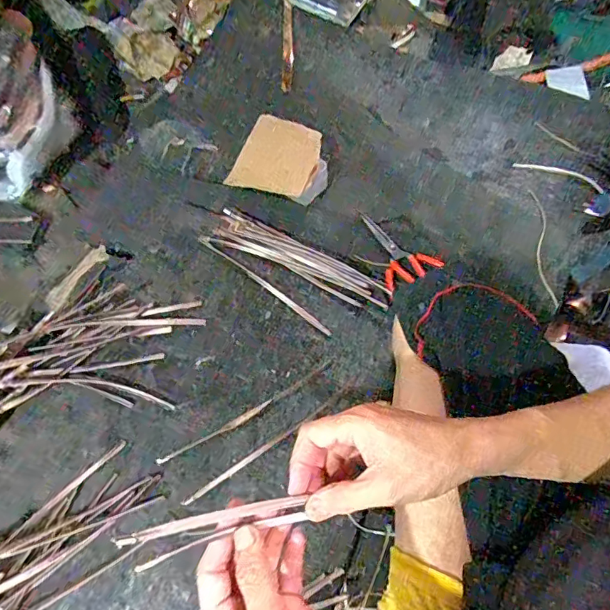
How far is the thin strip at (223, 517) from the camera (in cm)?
32.6
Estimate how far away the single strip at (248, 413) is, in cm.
58.5
